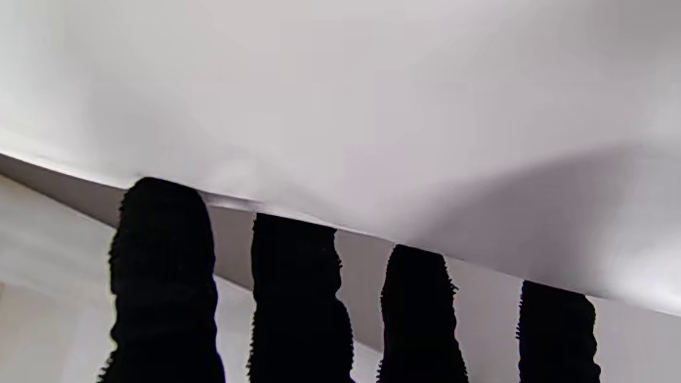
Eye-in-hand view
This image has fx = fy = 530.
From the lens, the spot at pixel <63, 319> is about 41 cm away.
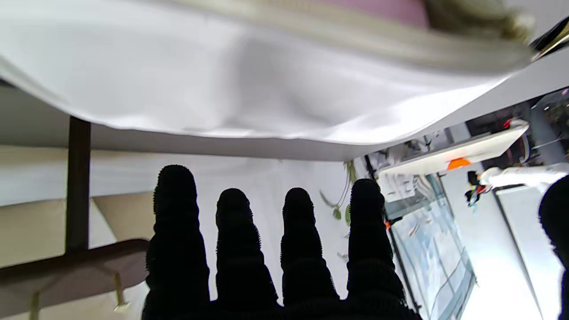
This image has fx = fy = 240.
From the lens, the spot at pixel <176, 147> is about 44 cm away.
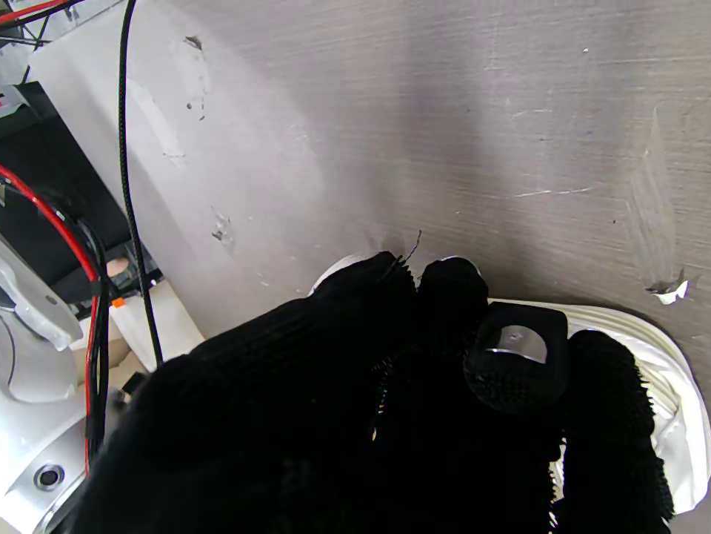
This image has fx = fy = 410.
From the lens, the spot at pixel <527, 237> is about 22 cm away.
